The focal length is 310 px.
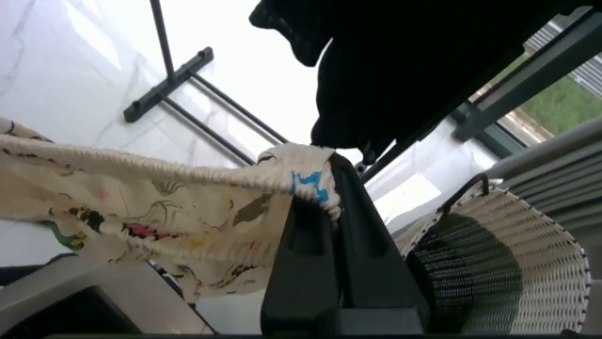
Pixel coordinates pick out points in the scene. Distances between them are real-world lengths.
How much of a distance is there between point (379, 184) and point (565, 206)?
631 millimetres

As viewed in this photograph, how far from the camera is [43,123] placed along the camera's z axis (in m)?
0.885

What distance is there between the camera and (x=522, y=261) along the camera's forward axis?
0.773 m

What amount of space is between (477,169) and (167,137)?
1168 mm

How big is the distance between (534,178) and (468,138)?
266 millimetres

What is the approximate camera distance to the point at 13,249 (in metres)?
0.751

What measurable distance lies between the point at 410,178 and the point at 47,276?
107.0 cm

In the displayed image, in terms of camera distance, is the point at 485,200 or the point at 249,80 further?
the point at 249,80

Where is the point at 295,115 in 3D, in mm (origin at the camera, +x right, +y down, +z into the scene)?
(-19, -197, 1112)

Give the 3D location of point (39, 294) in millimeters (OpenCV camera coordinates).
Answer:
(-483, 230, 553)

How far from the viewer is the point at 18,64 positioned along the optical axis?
3.066 feet

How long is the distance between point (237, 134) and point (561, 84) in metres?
1.090

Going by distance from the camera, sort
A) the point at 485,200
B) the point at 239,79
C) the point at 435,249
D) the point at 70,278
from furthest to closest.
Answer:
the point at 239,79, the point at 435,249, the point at 485,200, the point at 70,278

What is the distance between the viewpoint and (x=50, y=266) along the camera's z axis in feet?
1.901

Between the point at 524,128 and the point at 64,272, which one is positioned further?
the point at 524,128

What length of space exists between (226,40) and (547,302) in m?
1.251

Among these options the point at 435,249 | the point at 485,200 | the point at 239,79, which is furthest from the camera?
the point at 239,79

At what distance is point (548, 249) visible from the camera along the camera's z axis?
0.726m

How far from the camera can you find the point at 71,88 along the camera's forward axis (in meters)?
0.945

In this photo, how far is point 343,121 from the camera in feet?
2.022

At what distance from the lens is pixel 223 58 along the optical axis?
113.1 centimetres

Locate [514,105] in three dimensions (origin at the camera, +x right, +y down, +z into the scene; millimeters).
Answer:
(733, -218, 1038)

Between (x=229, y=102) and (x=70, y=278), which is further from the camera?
(x=229, y=102)
